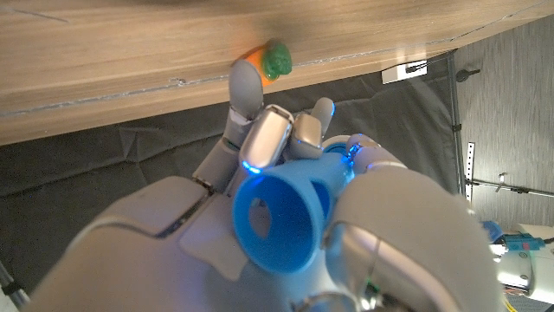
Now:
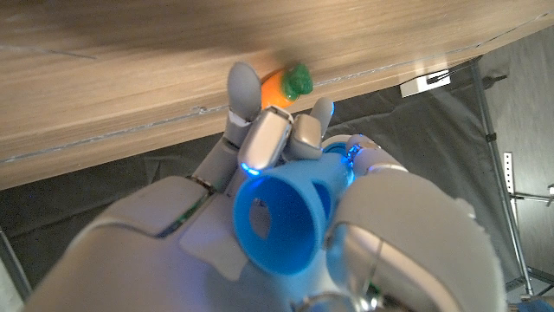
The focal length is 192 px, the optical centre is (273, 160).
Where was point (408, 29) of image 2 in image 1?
[384, 18]
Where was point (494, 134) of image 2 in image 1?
[460, 125]
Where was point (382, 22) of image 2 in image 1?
[358, 10]
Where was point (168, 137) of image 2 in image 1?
[146, 108]
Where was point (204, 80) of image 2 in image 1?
[183, 52]
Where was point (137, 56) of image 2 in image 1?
[112, 23]
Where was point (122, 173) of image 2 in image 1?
[96, 143]
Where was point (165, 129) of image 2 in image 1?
[143, 99]
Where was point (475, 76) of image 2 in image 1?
[450, 69]
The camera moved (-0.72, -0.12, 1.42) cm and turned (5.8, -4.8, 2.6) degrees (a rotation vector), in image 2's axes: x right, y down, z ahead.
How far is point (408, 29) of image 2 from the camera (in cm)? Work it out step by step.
Same point in image 1: (384, 18)
Lens distortion: small, but non-square pixels can throw off triangulation
Depth ≈ 20.8 cm
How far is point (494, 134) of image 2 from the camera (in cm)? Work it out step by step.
Same point in image 1: (460, 125)
Lens distortion: small
Corrected for the turn = (460, 125) rotated by (-5.8, 4.8, -2.6) degrees = (489, 133)
Parallax in x = 489 − 494 = -5 px, too small to triangulate
Depth ≈ 87.4 cm
